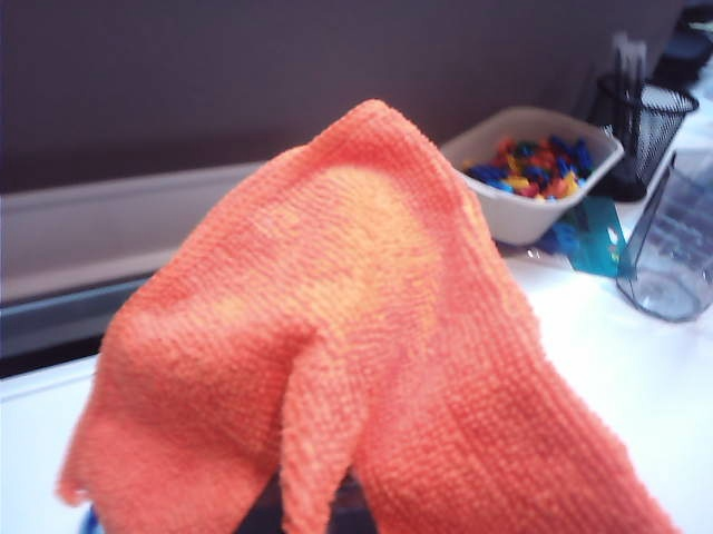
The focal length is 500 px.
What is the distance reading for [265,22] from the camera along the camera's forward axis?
1.106ft

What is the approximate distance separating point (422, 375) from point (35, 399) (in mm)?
238

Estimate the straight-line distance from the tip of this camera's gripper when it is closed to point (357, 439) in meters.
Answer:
0.01

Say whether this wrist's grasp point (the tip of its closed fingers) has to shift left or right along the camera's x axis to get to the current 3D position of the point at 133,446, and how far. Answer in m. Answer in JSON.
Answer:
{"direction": "left", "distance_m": 0.043}

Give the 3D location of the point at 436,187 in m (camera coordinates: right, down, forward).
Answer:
(0.017, -0.020, 0.124)

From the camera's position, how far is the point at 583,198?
480mm

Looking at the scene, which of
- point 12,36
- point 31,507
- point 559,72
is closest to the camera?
point 31,507

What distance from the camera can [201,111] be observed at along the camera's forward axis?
35.5 cm

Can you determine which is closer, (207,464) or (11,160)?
(207,464)

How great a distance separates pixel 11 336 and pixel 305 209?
10.14 inches

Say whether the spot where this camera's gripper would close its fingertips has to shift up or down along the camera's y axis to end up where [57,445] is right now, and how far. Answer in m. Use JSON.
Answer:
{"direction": "down", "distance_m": 0.046}

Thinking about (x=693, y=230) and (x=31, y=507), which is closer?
(x=31, y=507)

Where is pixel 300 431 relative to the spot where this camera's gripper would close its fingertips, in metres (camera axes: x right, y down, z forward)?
(-0.003, -0.008, -0.001)

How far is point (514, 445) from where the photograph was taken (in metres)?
0.10

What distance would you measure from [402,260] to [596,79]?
44.8 centimetres

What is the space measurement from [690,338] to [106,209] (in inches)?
15.91

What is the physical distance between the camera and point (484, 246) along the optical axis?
0.12 meters

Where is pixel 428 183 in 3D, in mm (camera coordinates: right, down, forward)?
(15, -21, 125)

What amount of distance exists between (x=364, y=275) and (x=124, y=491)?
0.07m

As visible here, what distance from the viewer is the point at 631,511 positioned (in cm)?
9.3

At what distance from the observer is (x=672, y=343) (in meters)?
0.35

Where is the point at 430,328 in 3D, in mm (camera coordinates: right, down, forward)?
(15, 14, 115)

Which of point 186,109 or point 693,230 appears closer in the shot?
point 693,230

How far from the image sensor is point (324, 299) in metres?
0.11

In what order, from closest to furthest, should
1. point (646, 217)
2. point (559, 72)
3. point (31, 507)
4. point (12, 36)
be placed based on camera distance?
1. point (31, 507)
2. point (12, 36)
3. point (646, 217)
4. point (559, 72)

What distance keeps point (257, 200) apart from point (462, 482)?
79 mm

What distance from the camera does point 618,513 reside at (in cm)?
9.4
